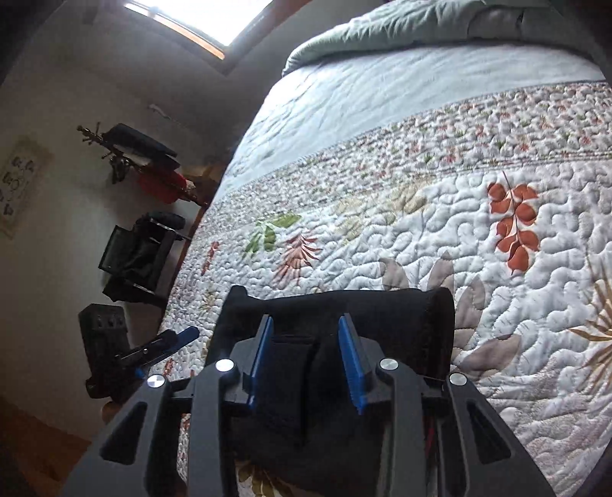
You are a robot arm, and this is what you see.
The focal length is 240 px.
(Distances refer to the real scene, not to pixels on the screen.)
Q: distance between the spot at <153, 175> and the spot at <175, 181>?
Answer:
0.23 m
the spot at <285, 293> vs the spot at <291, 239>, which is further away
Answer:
the spot at <291, 239>
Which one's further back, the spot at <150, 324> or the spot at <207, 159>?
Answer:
the spot at <207, 159>
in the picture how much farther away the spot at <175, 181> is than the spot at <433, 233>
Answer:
1.60 m
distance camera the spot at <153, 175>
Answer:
1.64 m
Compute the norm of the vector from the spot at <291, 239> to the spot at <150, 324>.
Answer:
2.16 m
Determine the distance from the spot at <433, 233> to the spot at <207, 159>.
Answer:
2.66 m
